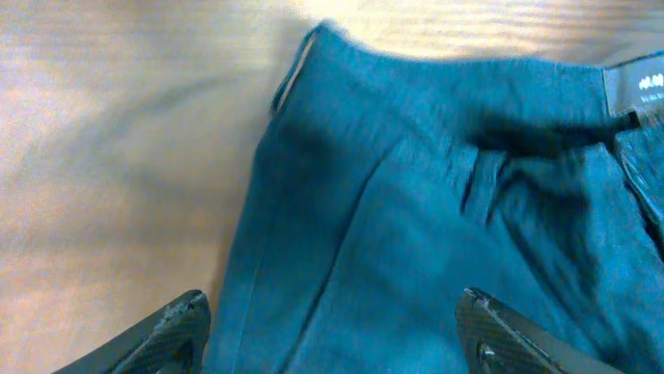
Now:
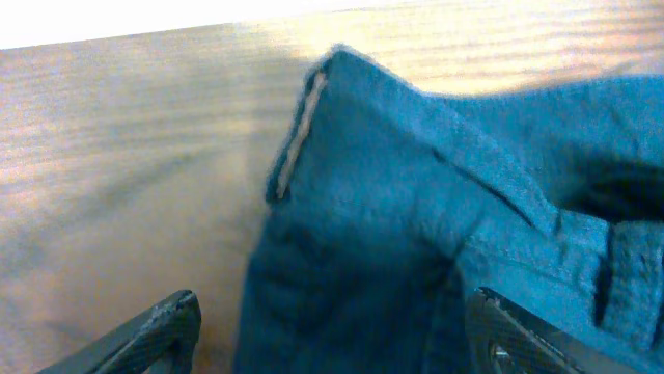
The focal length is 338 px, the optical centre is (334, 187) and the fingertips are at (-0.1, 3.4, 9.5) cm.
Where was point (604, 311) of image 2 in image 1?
[465, 204]
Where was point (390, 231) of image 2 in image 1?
[343, 139]
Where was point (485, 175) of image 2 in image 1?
[403, 112]
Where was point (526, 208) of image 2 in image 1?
[429, 137]
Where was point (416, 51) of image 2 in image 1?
[387, 21]
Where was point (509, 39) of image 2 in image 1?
[459, 20]
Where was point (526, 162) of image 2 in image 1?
[446, 110]
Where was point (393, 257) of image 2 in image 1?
[342, 156]
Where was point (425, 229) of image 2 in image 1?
[364, 141]
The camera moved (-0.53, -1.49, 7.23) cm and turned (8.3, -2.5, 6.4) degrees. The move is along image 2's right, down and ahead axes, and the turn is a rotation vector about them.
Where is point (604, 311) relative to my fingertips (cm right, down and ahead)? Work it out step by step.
Same point in image 1: (465, 204)
Lens distortion: small
With the camera's turn undone = (465, 204) rotated by (-8.3, 2.5, -6.4) degrees = (488, 238)
Shift in x = 488 - 604 = -116 px
Pixels from centre = 488 - 334 = 154 px
Depth = (focal length * move right - pixels from centre * move ahead) / shift = (338 * (-0.53) - 154 * 7.23) / (-116) = (-179.14 - 1113.42) / (-116) = -1292.56 / (-116) = 11.1 cm
Right of the camera = (x - centre x) * depth / focal length = (604 - 334) * 11.1 / 338 = 8.9 cm
Down from the camera = (y - centre y) * depth / focal length = (311 - 187) * 11.1 / 338 = 4.1 cm
From the fingertips = (right, down, depth) - fingertips = (8.9, 4.1, 11.1) - (-0.1, 3.4, 9.5) = (9.0, 0.7, 1.6) cm
Is that point where the fingertips would close? no
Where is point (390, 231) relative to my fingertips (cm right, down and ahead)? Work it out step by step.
Same point in image 1: (343, 139)
Lens distortion: small
With the camera's turn undone = (343, 139) rotated by (-8.3, 2.5, -6.4) degrees = (355, 187)
Shift in y = 187 - 231 = -44 px
Pixels from centre = 187 - 187 = 0 px
Depth = (focal length * move down - pixels from centre * move ahead) / shift = (338 * (-1.49) - 0 * 7.23) / (-44) = (-503.62 - 0) / (-44) = -503.62 / (-44) = 11.4 cm
Right of the camera = (x - centre x) * depth / focal length = (390 - 334) * 11.4 / 338 = 1.9 cm
Down from the camera = (y - centre y) * depth / focal length = (231 - 187) * 11.4 / 338 = 1.5 cm
From the fingertips = (right, down, depth) - fingertips = (1.9, 1.5, 11.4) - (-0.1, 3.4, 9.5) = (2.0, -1.9, 1.9) cm
Is that point where the fingertips would close? no
